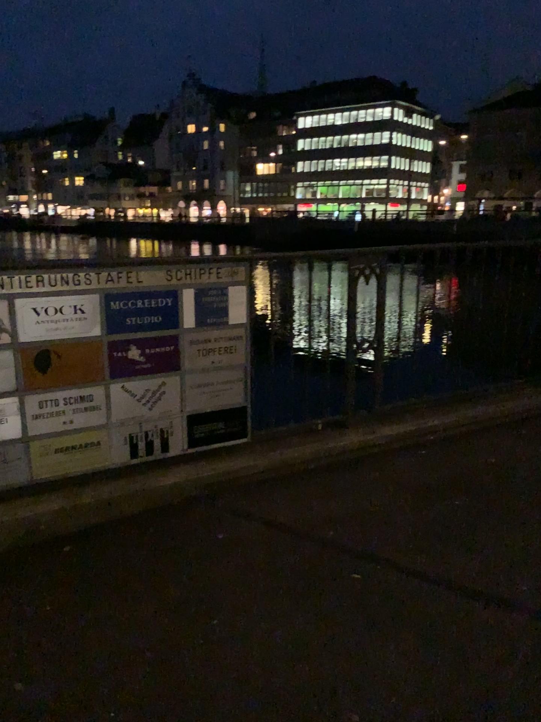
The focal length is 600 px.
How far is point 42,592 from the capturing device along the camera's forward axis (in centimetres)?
219

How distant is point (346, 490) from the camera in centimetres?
289

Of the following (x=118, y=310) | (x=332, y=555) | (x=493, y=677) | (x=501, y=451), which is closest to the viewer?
(x=493, y=677)

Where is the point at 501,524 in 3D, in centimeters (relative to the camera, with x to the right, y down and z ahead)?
(99, 73, 255)

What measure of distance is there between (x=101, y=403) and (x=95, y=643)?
3.41 feet

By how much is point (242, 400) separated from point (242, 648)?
1.31 m

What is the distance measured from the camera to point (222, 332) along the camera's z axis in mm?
2867

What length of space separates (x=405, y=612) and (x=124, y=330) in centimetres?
160

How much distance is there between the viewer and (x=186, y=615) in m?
2.04

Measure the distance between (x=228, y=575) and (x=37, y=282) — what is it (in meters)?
1.39

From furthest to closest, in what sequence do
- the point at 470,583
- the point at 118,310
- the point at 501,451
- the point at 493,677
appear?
the point at 501,451 > the point at 118,310 > the point at 470,583 > the point at 493,677

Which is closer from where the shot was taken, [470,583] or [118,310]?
[470,583]

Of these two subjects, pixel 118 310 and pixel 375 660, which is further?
pixel 118 310

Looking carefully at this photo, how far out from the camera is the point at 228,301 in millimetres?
2846

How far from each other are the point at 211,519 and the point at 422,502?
98 centimetres

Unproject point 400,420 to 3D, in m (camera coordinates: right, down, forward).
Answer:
(0.78, 0.40, 3.57)

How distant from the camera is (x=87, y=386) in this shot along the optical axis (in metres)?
2.62

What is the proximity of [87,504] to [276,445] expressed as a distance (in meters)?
1.02

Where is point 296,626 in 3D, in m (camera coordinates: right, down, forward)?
(0.09, 0.90, 1.96)

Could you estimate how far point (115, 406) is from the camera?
2693mm

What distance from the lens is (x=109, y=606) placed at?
6.88 ft

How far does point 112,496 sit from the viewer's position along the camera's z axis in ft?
8.89

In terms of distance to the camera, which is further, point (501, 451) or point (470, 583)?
point (501, 451)
